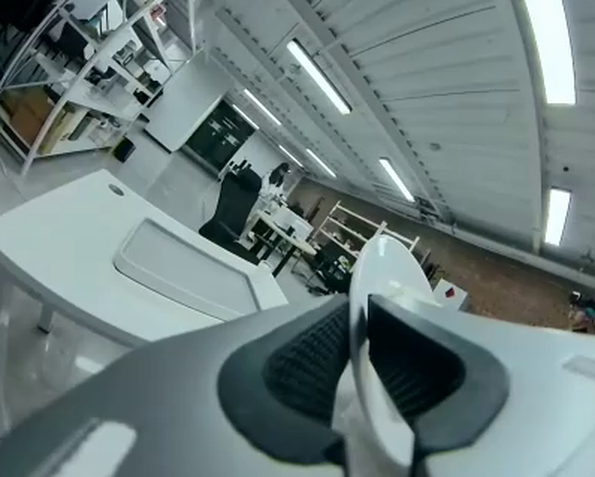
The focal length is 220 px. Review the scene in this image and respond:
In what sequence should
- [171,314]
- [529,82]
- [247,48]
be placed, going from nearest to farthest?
1. [171,314]
2. [529,82]
3. [247,48]

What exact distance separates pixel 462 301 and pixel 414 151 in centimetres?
215.3

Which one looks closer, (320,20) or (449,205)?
(320,20)

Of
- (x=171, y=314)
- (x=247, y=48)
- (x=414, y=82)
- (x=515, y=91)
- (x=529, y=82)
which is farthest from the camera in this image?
(x=247, y=48)

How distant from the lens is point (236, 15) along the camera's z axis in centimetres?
236.9

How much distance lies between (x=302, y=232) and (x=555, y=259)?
11.376 feet

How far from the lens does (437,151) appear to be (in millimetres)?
2184

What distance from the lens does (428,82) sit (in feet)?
4.636

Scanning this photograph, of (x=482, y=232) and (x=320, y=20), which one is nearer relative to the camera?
(x=320, y=20)

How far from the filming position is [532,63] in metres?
0.571

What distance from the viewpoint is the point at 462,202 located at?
2767 millimetres

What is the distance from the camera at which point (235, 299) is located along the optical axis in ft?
1.858

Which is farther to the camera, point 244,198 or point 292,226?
point 292,226

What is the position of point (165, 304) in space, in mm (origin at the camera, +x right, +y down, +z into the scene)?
(-234, 121, 399)

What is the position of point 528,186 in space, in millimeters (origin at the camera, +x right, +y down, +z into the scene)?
(2296, -416, 1475)

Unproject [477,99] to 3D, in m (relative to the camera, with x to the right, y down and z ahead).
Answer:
(1.399, -1.076, 1.179)

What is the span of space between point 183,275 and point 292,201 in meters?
4.234

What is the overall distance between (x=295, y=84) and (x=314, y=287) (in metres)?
3.309

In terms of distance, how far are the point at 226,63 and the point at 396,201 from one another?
4369 millimetres

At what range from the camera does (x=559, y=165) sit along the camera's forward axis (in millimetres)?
1001

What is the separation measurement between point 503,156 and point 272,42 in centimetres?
327.5

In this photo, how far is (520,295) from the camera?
2.253 metres

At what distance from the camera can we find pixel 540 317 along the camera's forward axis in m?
1.968
